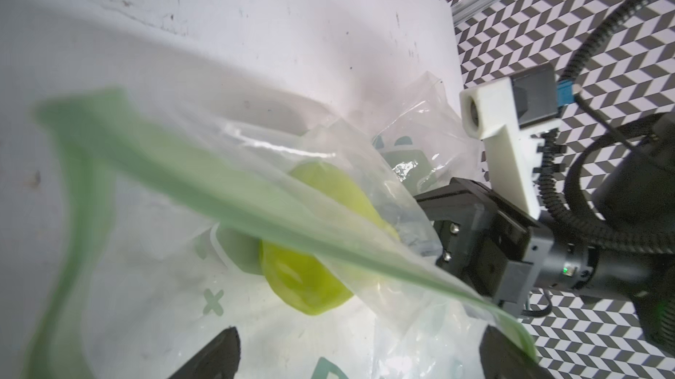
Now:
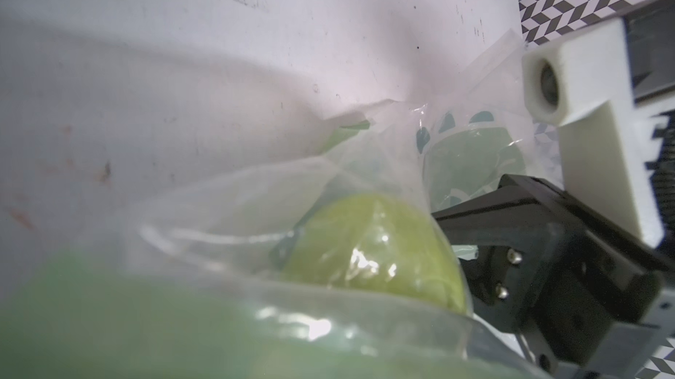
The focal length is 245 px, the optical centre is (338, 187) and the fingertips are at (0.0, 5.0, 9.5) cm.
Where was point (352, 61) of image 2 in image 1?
[284, 82]
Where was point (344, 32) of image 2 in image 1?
[275, 55]
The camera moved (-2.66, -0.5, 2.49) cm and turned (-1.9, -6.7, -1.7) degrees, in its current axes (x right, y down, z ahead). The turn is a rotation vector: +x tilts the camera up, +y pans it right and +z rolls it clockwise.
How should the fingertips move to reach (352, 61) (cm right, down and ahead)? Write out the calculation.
In image 1: (284, 82)
Lens distortion: small
With the camera's turn undone = (284, 82) rotated by (1.9, 6.7, 1.7) degrees = (316, 73)
Shift in x = 316 - 352 = -36 px
Pixels from centre = 316 - 338 = -22 px
Depth = (focal length * move right - pixels from centre * move ahead) / shift = (245 * (-2.66) - (-22) * 2.49) / (-36) = (-651.7 - (-54.78)) / (-36) = -596.92 / (-36) = 16.6 cm
Right of the camera ~ 1.0 cm
Down from the camera ~ -8.0 cm
From the fingertips = (right, down, depth) - fingertips = (1.0, -8.0, 16.6) - (0.0, 5.0, 9.5) = (1.0, -13.0, 7.1) cm
Between the fingers? no
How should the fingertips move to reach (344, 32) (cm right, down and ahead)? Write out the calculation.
In image 1: (275, 55)
Lens distortion: small
With the camera's turn undone = (275, 55) rotated by (1.9, 6.7, 1.7) degrees = (308, 46)
Shift in x = 308 - 344 = -36 px
Pixels from centre = 308 - 338 = -30 px
Depth = (focal length * move right - pixels from centre * move ahead) / shift = (245 * (-2.66) - (-30) * 2.49) / (-36) = (-651.7 - (-74.7)) / (-36) = -577 / (-36) = 16.0 cm
Right of the camera ~ 0.4 cm
Down from the camera ~ -9.6 cm
From the fingertips = (right, down, depth) - fingertips = (0.4, -9.6, 16.0) - (0.0, 5.0, 9.5) = (0.4, -14.6, 6.5) cm
Between the fingers? no
